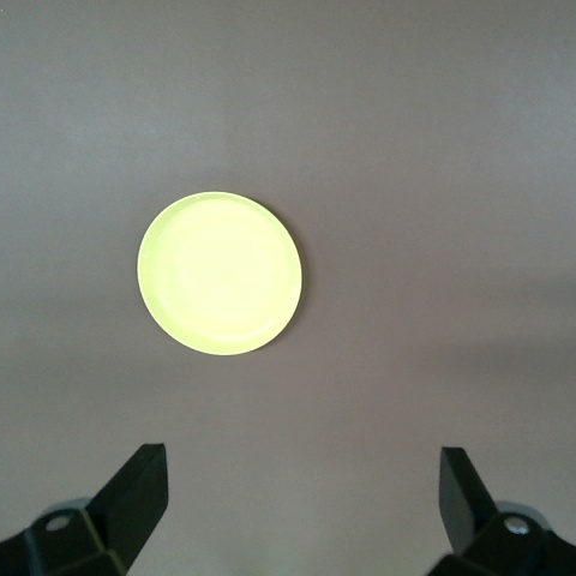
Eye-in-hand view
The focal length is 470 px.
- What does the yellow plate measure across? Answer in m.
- 0.18 m.
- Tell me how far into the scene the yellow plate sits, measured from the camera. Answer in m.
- 0.53 m.
